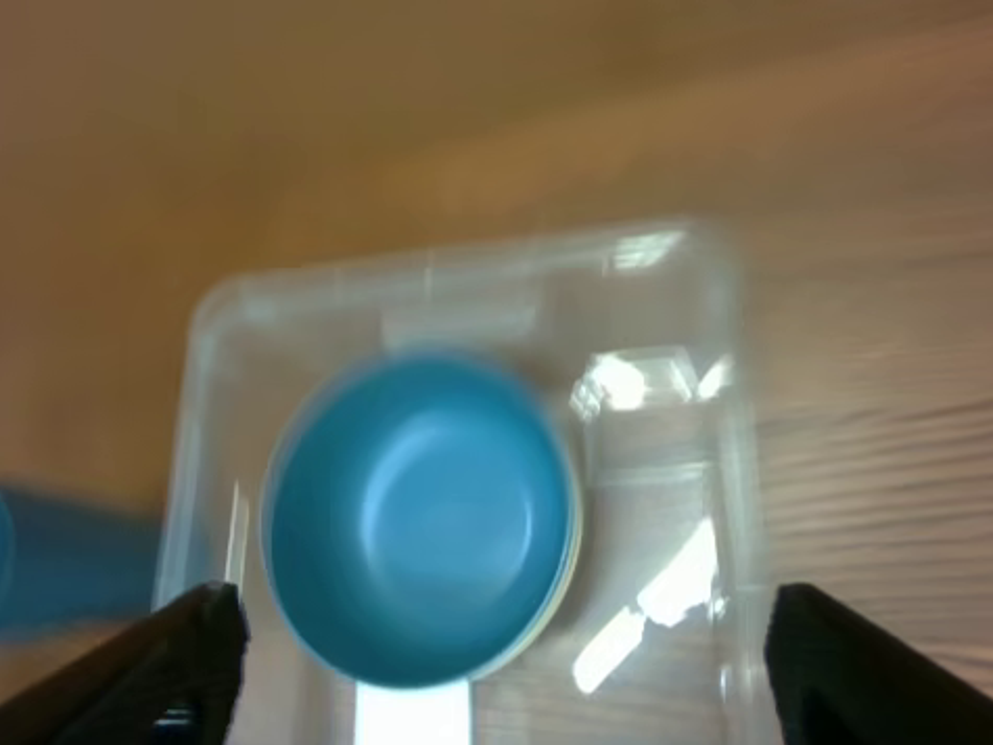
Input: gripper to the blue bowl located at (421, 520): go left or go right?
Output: For the blue bowl located at (421, 520), it's left.
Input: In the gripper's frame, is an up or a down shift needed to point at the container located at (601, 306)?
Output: To aim directly at the container located at (601, 306), the end effector must shift, in its own frame, down.
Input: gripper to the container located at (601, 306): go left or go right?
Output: For the container located at (601, 306), it's right.
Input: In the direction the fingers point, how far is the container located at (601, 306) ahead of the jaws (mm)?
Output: Approximately 248 millimetres.
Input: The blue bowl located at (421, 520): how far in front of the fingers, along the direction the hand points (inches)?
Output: Estimated 10.3 inches.
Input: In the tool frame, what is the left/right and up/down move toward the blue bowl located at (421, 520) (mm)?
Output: It's 46 millimetres left and 177 millimetres down in the gripper's frame.
